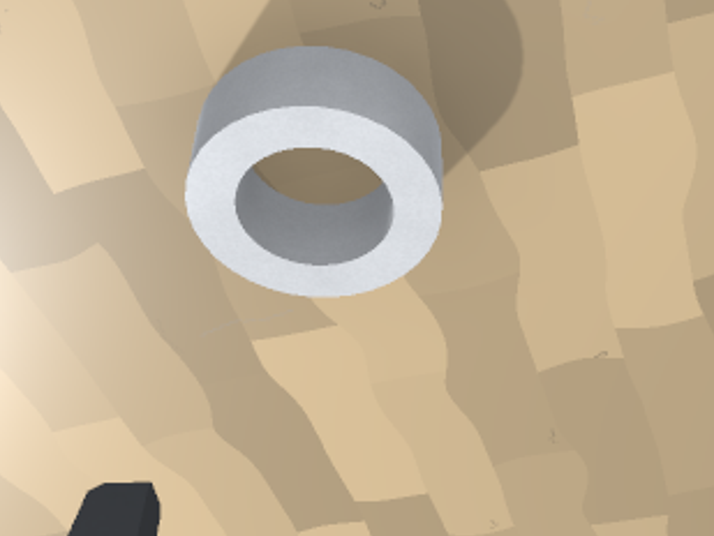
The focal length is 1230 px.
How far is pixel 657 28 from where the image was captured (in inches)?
9.43

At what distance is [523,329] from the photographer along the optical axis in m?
0.303

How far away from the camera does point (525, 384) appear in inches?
12.51

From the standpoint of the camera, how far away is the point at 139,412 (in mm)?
332

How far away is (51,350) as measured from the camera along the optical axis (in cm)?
31.6
